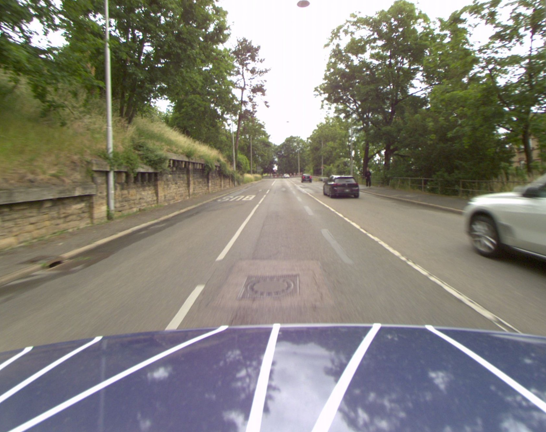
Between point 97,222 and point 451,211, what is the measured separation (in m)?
13.2

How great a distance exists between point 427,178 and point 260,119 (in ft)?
189

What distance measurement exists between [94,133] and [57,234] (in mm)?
4010

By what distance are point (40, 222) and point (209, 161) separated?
16278mm

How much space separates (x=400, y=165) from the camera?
25.3 meters

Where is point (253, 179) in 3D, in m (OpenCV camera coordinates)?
(-3.87, -7.48, 58.35)

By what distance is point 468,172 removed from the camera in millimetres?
14800

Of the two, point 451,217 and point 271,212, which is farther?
point 271,212

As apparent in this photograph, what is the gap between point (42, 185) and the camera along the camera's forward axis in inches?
288

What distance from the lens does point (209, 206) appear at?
16.9m

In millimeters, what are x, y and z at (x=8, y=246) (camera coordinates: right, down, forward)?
(-5647, 613, 6592)

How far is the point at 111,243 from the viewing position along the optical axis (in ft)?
26.2

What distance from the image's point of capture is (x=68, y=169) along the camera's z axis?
8.34 m

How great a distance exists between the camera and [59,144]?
28.9ft

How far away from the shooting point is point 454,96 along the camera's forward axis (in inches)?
525

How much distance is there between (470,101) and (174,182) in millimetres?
16515

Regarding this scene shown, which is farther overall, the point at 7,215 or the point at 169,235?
the point at 169,235

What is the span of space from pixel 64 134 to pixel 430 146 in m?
17.2

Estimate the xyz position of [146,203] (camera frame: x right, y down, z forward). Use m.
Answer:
(-5.53, -0.63, 13.14)

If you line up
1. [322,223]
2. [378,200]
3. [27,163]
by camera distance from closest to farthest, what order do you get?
[27,163] < [322,223] < [378,200]

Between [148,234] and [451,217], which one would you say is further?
[451,217]

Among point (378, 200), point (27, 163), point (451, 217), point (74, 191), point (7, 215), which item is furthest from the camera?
point (378, 200)

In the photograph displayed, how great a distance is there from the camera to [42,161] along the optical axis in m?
8.17
